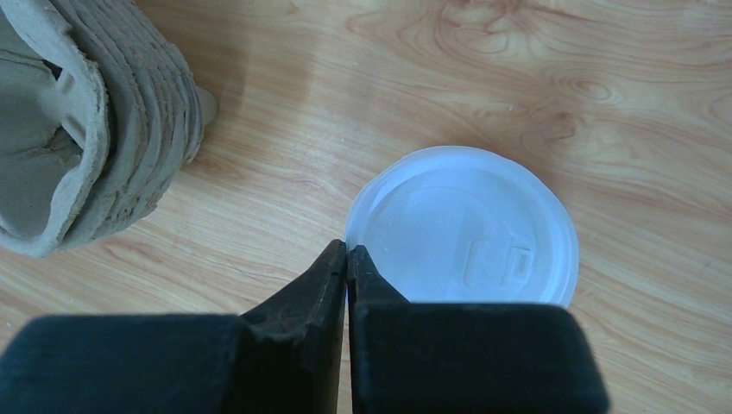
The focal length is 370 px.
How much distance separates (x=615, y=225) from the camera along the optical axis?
160 mm

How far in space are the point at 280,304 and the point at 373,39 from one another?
0.131m

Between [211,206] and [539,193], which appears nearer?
[539,193]

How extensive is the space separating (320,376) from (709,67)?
0.570 feet

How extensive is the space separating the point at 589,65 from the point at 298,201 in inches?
5.79

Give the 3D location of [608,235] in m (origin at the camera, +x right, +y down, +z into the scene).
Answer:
(0.109, 0.013, 0.162)

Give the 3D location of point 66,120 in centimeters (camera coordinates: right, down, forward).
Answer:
(-14.3, -4.1, 17.7)

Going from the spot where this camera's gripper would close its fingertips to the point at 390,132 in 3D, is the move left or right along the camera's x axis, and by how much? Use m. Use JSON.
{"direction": "right", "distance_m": 0.019}

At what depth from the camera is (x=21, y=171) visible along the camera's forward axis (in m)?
0.162

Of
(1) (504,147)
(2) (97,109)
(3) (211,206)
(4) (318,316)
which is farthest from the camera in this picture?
(3) (211,206)

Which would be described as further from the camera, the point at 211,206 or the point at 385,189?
the point at 211,206

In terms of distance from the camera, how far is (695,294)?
0.159 m

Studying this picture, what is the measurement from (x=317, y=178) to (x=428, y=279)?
76mm

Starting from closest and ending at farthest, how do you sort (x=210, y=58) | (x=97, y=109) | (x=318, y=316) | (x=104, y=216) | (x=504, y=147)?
(x=318, y=316)
(x=97, y=109)
(x=104, y=216)
(x=504, y=147)
(x=210, y=58)

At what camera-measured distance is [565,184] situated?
0.529 ft

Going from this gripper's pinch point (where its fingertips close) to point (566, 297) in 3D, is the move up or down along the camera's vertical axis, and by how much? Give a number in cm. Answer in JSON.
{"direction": "down", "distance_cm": 2.3}

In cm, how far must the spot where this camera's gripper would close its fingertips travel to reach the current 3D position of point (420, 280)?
4.3

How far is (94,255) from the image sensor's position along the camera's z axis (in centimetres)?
25.9

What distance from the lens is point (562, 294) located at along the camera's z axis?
16.2 cm

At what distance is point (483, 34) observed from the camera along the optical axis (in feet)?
0.507

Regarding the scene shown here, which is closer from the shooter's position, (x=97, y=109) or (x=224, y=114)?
(x=97, y=109)

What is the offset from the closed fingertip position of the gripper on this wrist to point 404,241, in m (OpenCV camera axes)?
(0.025, -0.002, 0.016)

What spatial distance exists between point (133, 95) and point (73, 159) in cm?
8.1

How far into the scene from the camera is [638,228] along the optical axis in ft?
0.518

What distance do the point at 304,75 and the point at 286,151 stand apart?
0.040m

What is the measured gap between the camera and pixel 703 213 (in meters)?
0.150

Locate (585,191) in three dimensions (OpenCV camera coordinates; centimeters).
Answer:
(9.7, -0.6, 16.0)
